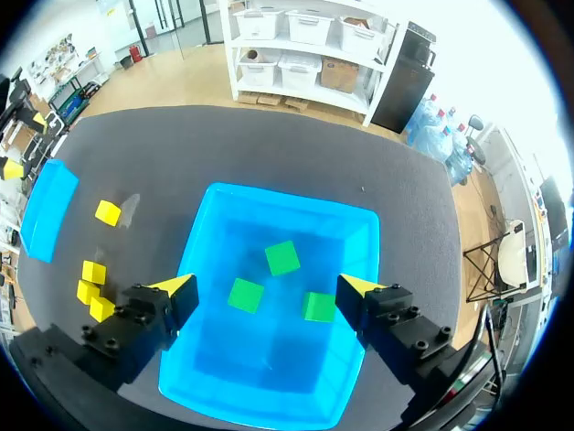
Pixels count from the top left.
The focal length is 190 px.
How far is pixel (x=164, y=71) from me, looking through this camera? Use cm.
161.1 cm.
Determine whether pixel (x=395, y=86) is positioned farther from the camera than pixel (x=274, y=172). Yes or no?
Yes.
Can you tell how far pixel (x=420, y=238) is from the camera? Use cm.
24.5 cm.
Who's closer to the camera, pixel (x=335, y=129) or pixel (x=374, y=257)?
Pixel (x=374, y=257).
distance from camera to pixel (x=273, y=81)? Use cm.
120.6 cm.
